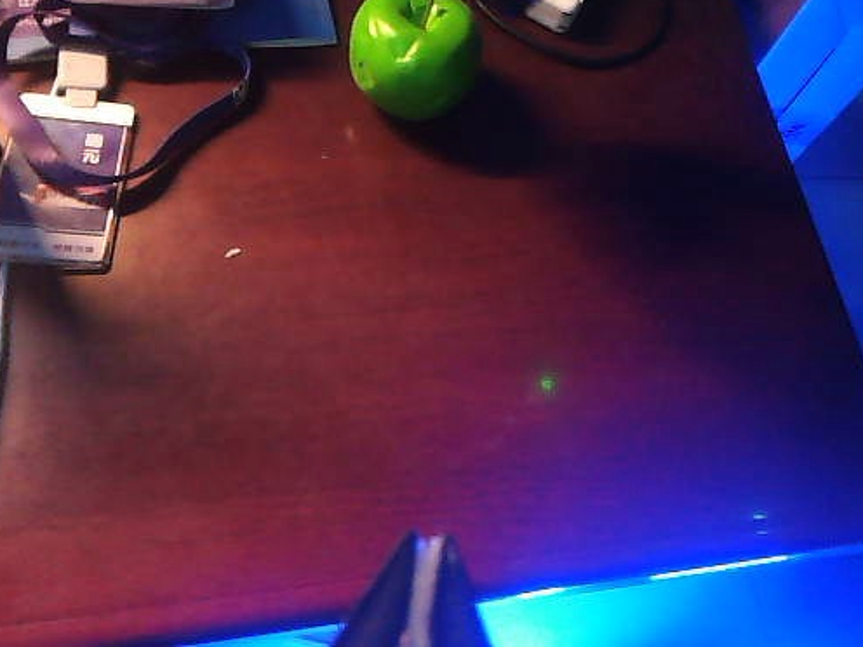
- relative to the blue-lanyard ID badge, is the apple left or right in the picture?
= right
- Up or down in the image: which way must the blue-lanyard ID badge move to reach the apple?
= up
